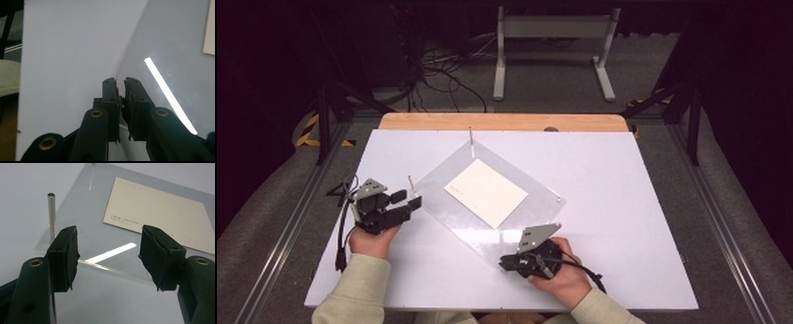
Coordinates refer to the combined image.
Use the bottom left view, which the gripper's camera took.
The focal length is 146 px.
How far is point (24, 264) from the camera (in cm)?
7.2
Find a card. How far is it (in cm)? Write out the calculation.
Position in the image: (159, 213)
Opposite edges: (109, 199), (212, 229)
Size in pixels = √((212 − 109)² + (229 − 199)²) = 107 px
True size ≈ 18.7 cm
Depth = focal length × true size ÷ size in pixels = 146 × 18.7 ÷ 107 = 25.5 cm
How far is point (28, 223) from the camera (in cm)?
18.5
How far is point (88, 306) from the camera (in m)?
0.139
